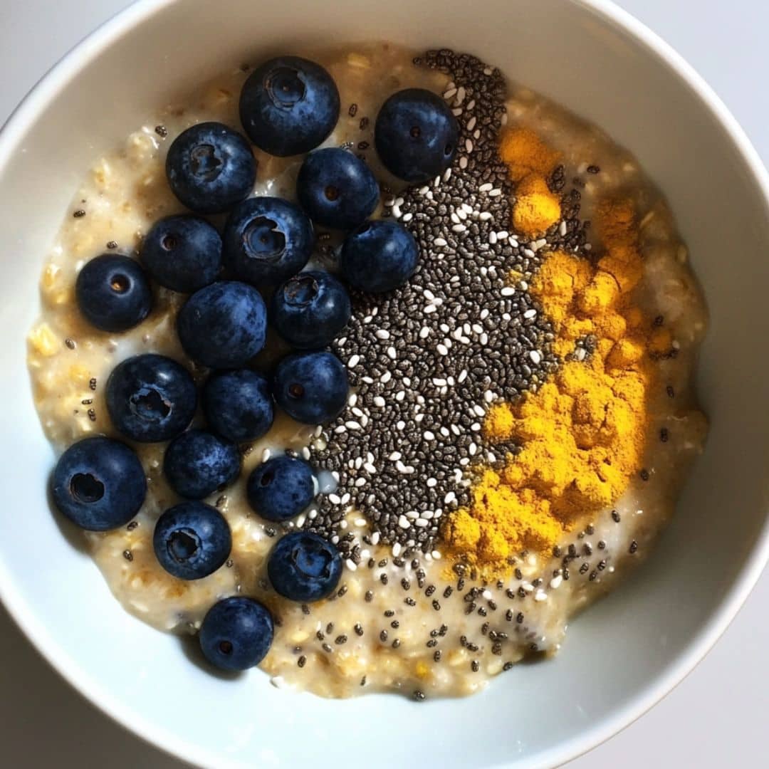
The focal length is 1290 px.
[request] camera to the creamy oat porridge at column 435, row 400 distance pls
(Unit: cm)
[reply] ~22.4cm
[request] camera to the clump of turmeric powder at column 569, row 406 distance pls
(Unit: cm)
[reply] ~21.8cm
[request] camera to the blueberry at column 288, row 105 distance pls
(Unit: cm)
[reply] ~20.7cm
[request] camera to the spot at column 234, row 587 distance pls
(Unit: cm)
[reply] ~22.1cm
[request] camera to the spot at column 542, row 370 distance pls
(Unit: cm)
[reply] ~22.0cm
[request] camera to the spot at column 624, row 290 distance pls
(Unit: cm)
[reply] ~21.9cm
